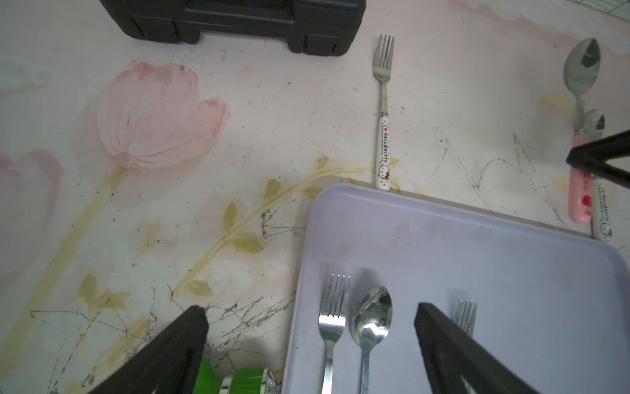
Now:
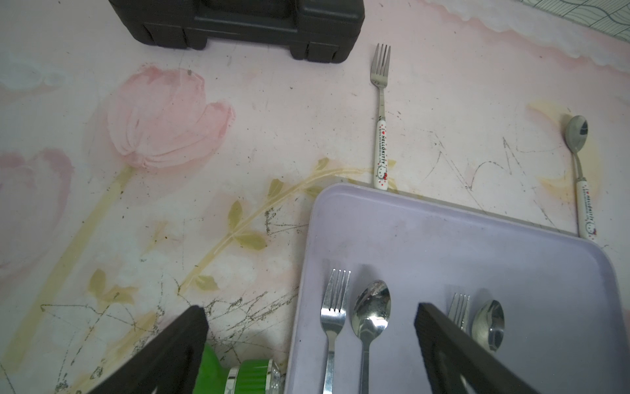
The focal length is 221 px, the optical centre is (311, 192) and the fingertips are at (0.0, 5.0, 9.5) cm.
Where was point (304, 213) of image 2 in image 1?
[301, 215]
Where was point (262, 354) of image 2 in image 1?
[258, 362]
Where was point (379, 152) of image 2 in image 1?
[381, 150]
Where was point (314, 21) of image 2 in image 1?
[312, 11]
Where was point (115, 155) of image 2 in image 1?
[105, 156]
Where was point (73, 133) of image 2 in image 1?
[62, 133]
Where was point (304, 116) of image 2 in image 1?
[302, 112]
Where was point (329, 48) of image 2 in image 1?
[328, 40]
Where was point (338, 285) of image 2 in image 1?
[337, 290]
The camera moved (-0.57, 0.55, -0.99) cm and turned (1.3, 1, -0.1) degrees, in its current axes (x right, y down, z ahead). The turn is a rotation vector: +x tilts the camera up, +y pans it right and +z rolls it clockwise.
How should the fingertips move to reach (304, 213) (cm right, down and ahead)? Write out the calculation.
In image 1: (301, 215)
Lens distortion: small
With the camera's turn undone = (301, 215) rotated by (-1.3, -1, 0.1) degrees = (297, 220)
Parallax in x = 297 - 304 = -7 px, too small to triangulate
Depth by eye ≈ 22.5 cm
Right of the camera ≈ -0.8 cm
Down from the camera ≈ 2.0 cm
From the fingertips = (right, down, depth) - fingertips = (-0.8, 2.0, 22.5) - (0.0, 5.0, 9.5) = (-0.8, -3.0, 13.0) cm
Between the fingers? no
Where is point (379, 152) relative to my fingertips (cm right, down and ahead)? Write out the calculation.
In image 1: (381, 150)
Lens distortion: small
With the camera's turn undone = (381, 150) rotated by (-1.3, -1, 0.1) degrees = (377, 156)
Parallax in y = 156 - 152 = 4 px, too small to triangulate
Depth by eye ≈ 24.7 cm
Right of the camera ≈ 7.6 cm
Down from the camera ≈ -4.2 cm
From the fingertips = (right, down, depth) - fingertips = (7.6, -4.2, 24.7) - (0.0, 5.0, 9.5) = (7.6, -9.2, 15.2) cm
Between the fingers? no
